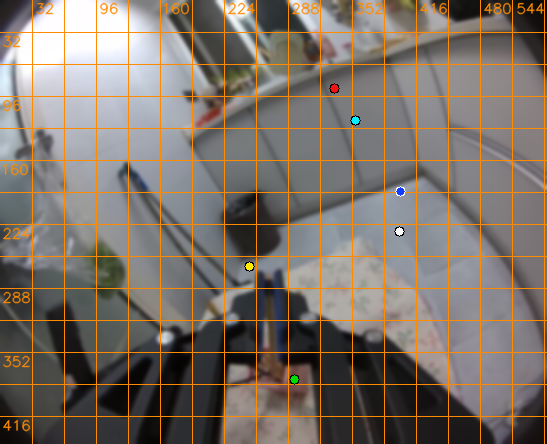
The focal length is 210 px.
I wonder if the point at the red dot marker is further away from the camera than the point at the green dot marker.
yes
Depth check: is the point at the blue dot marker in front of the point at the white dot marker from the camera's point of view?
no
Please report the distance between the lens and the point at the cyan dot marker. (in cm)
That's 94.6 centimeters.
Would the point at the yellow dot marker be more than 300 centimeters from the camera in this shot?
no
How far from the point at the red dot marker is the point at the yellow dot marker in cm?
Around 108.8 centimeters.
